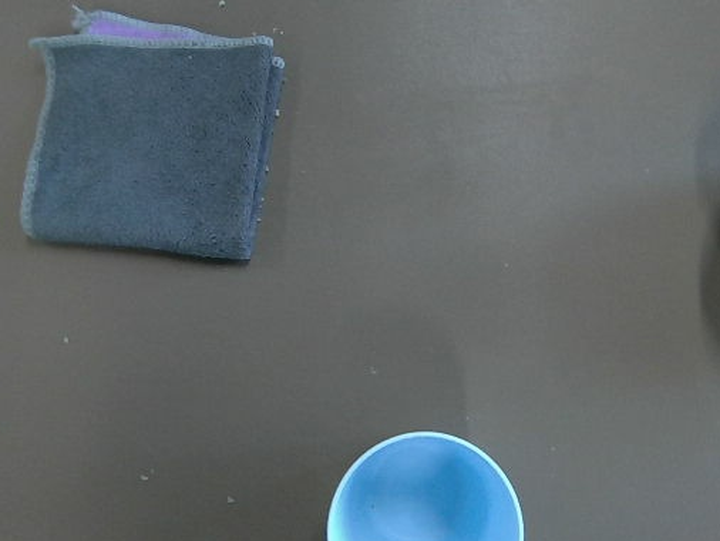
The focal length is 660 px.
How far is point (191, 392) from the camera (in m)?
0.348
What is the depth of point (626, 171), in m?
0.366
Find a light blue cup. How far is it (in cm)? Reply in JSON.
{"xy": [426, 518], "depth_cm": 33.6}
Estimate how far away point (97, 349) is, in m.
0.351
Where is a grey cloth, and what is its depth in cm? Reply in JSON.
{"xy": [151, 148], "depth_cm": 35.8}
